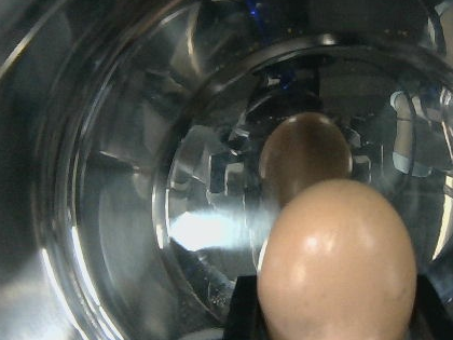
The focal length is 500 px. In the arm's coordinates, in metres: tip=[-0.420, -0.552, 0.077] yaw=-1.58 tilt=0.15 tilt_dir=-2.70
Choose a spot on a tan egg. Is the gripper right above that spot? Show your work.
Tan egg: pixel (338, 264)
Spot straight below the gripper: (330, 305)
Gap right in the image: about -0.001 m
Gap up in the image: about 0.029 m
Image right, in the arm's axes = (cos(yaw), sin(yaw)) = (cos(-1.58), sin(-1.58)) = (-0.009, -1.000)
Image up, in the arm's axes = (-sin(yaw), cos(yaw)) = (1.000, -0.009)
Move = gap right * image right + gap up * image up = -0.001 * (-0.009, -1.000) + 0.029 * (1.000, -0.009) = (0.029, 0.001) m
New position = tip + move = (-0.420, -0.552) + (0.029, 0.001) = (-0.391, -0.551) m
Distance to move = sqrt(0.029^2 + 0.001^2) = 0.029 m
Lined up (within 0.02 m)? 0.029 >= 0.02, so no
